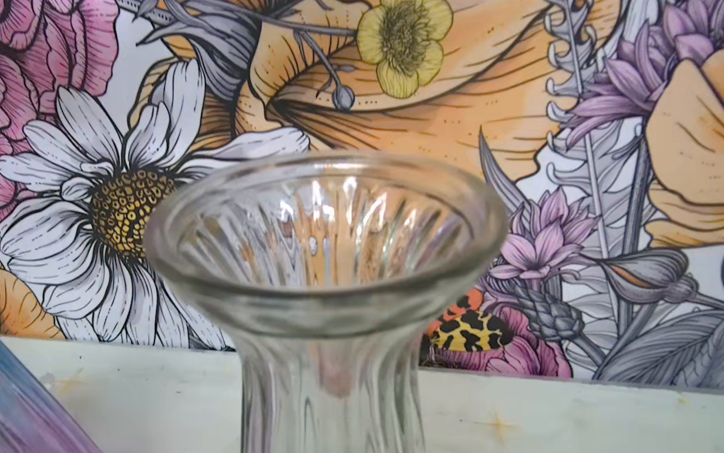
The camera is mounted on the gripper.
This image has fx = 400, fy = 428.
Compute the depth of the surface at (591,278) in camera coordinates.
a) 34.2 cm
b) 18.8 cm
a) 34.2 cm
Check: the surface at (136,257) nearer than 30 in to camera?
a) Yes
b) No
a) Yes
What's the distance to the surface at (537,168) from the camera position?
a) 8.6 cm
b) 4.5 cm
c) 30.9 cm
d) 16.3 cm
c) 30.9 cm
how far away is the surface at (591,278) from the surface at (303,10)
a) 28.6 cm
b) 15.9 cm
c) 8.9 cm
a) 28.6 cm
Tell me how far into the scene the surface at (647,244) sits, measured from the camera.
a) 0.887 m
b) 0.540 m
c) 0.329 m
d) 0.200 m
c) 0.329 m
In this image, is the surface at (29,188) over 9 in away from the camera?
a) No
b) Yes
b) Yes
